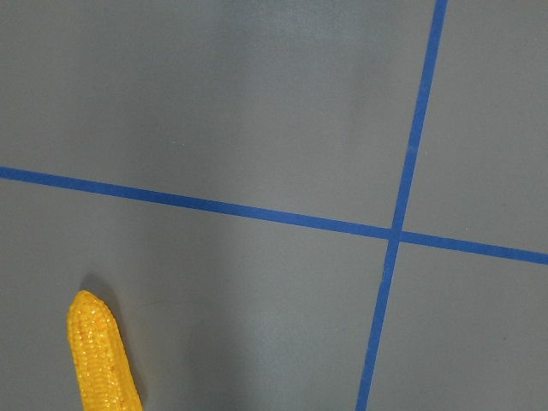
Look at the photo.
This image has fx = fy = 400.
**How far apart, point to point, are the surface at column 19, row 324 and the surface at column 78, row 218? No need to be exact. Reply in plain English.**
Just about 12 cm.

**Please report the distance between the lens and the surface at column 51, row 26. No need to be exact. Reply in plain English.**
Depth: 33 cm.

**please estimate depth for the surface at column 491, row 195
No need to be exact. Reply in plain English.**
Somewhere near 36 cm.

